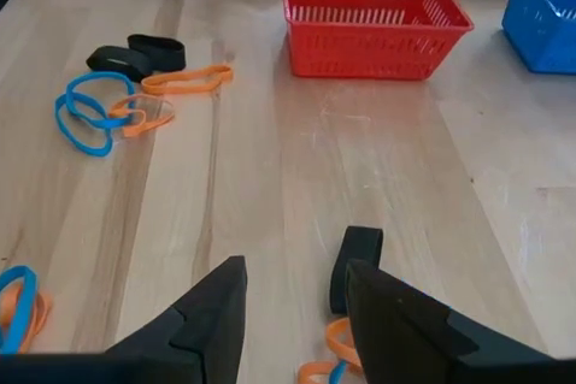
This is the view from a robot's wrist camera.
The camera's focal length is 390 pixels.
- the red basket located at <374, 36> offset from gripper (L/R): Right by 8.0 cm.
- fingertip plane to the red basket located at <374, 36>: 24.8 cm.
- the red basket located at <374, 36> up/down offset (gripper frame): Up by 7.3 cm.
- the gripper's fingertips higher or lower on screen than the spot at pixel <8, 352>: Higher.
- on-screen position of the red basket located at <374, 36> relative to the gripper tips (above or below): Above.
